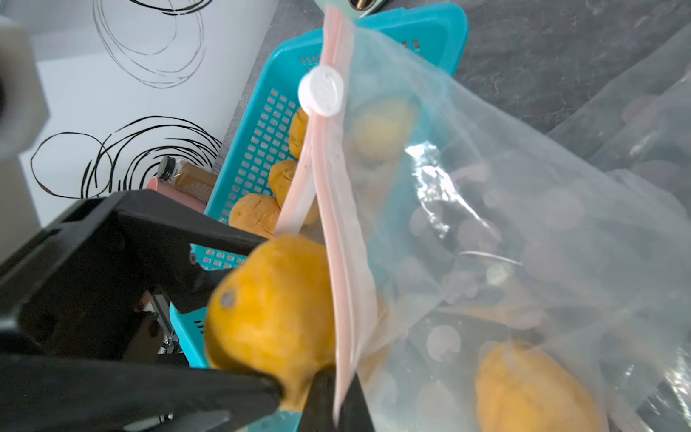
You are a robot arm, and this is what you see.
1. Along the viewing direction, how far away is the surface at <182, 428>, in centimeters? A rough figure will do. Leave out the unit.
9
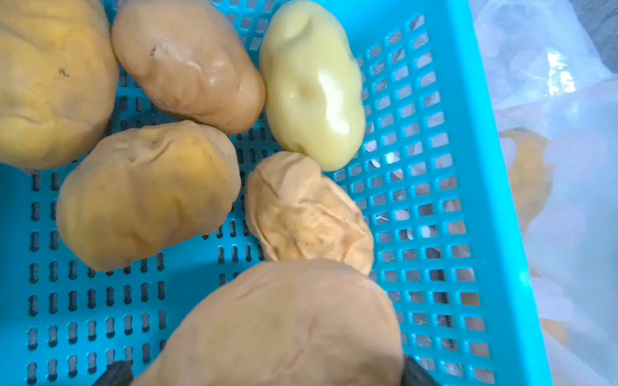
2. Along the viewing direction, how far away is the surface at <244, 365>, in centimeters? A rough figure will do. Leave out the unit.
7
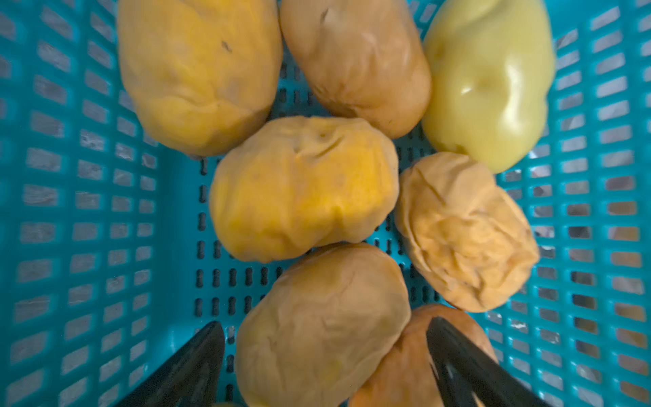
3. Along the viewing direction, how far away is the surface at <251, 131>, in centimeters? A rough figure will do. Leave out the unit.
11
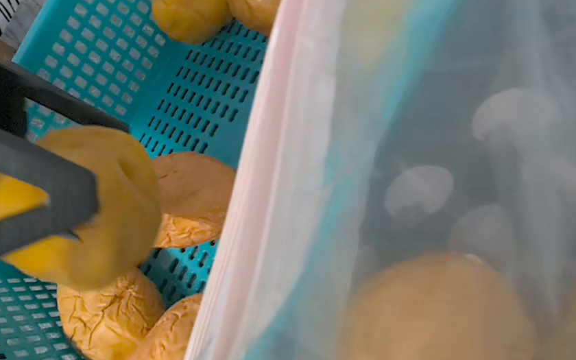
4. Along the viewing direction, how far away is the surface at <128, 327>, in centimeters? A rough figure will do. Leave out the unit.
25
